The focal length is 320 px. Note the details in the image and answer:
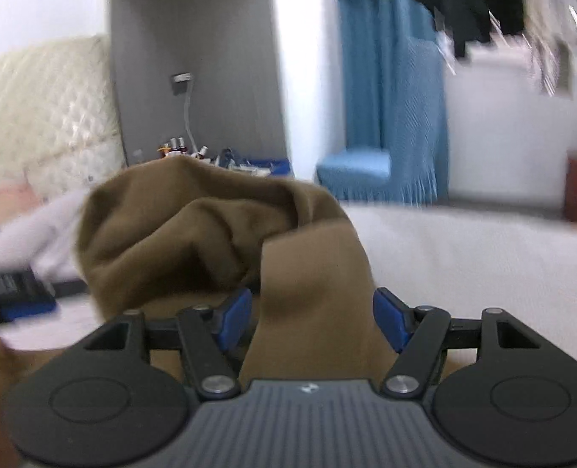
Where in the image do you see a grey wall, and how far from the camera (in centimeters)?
[196,50], 111.9 centimeters

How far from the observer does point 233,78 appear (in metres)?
1.13

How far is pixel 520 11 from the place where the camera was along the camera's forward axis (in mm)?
604

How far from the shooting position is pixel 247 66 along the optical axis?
3.558ft

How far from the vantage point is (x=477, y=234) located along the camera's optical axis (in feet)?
1.15

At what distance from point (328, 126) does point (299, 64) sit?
0.41m

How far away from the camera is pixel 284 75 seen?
105.9cm

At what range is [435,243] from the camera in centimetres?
35.3

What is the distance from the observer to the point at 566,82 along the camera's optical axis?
820 millimetres

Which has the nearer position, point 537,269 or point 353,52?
point 537,269

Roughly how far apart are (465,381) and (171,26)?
4.741 feet

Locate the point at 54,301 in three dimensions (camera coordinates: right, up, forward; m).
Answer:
(-0.343, -0.101, 0.358)

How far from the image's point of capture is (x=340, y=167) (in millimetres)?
1301

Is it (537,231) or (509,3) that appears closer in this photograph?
(537,231)

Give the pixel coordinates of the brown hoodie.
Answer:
(318, 295)

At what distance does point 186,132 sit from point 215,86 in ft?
0.77

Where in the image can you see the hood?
[188,227]

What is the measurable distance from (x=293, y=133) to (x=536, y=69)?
1.26 m

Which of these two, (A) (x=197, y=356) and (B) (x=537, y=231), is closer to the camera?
(A) (x=197, y=356)

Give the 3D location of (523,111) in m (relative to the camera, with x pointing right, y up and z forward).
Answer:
(1.355, 0.713, 1.353)
